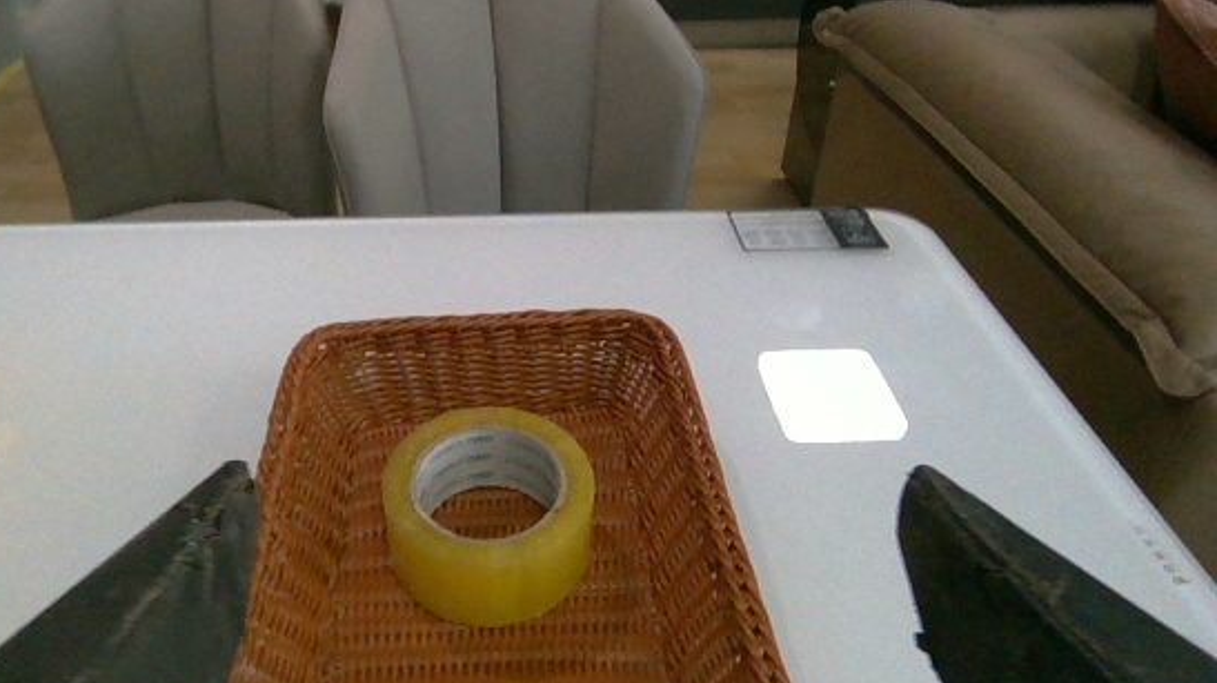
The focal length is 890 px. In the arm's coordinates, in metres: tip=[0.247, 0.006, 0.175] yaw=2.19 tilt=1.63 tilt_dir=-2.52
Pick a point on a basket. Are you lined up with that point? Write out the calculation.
Basket: pixel (319, 639)
Where the gripper would land if it went straight down: below the picture
Gap right in the picture ≈ -0.110 m
Gap up in the picture ≈ 0.230 m
Picture right, in the arm's axes = (cos(yaw), sin(yaw)) = (cos(2.19), sin(2.19)) = (-0.580, 0.814)
Picture up, in the arm's axes = (-sin(yaw), cos(yaw)) = (-0.814, -0.580)
Move = gap right × picture right + gap up × picture up = -0.110 × (-0.580, 0.814) + 0.230 × (-0.814, -0.580) = (-0.123, -0.223) m
Goal = tip + move = (0.247, 0.006) + (-0.123, -0.223) = (0.124, -0.217) m
Length of the move = √((-0.123)² + (-0.223)²) = 0.255 m
Lined up (within 0.02 m)? 0.255 ≥ 0.02, so no
